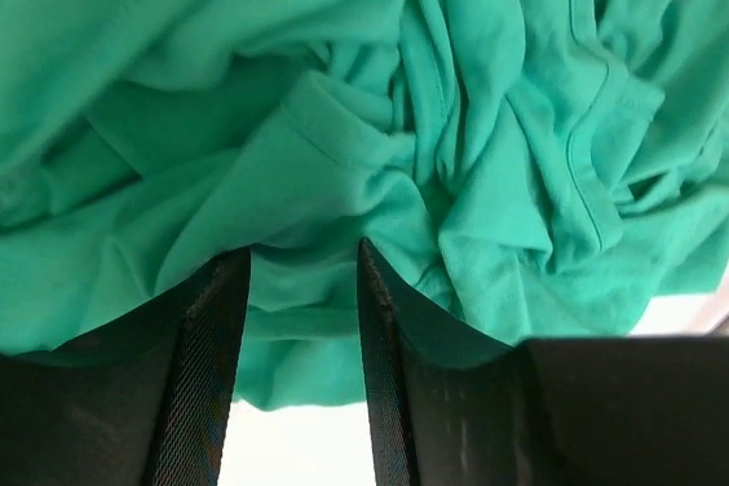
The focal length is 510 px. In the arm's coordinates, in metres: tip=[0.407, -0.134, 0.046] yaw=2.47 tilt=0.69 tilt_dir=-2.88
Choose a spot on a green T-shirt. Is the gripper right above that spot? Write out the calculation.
Green T-shirt: at (468, 71)
Going straight down, the gripper lands at: (299, 246)
Offset right in the picture: about 0.049 m
Offset up in the picture: about 0.049 m
Picture right, in the arm's axes = (cos(yaw), sin(yaw)) = (cos(2.47), sin(2.47)) = (-0.783, 0.622)
Picture up, in the arm's axes = (-sin(yaw), cos(yaw)) = (-0.622, -0.783)
Move = offset right * picture right + offset up * picture up = 0.049 * (-0.783, 0.622) + 0.049 * (-0.622, -0.783) = (-0.069, -0.008) m
Target = tip + move = (0.407, -0.134) + (-0.069, -0.008) = (0.338, -0.142) m
Distance to move = sqrt((-0.069)^2 + (-0.008)^2) = 0.069 m
Lined up (within 0.02 m)? 0.069 >= 0.02, so no
